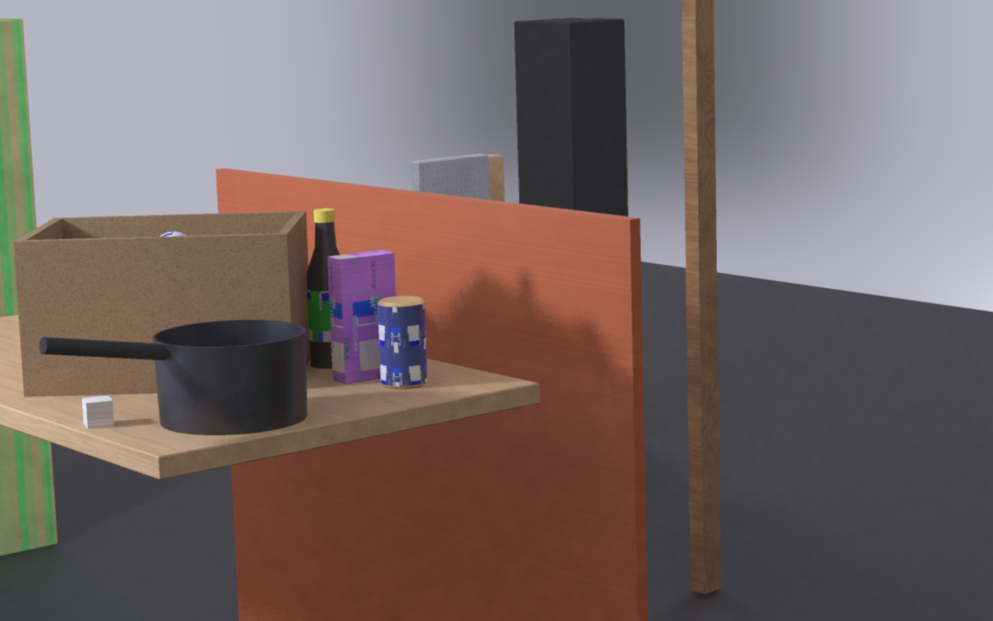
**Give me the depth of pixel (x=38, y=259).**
302 centimeters

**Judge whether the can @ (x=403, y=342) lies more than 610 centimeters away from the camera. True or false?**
false

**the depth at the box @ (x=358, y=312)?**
307 centimeters

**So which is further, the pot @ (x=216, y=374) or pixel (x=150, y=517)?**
pixel (x=150, y=517)

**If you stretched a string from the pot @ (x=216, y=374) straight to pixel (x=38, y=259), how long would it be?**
41 centimeters

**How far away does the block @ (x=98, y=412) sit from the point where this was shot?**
284 centimeters

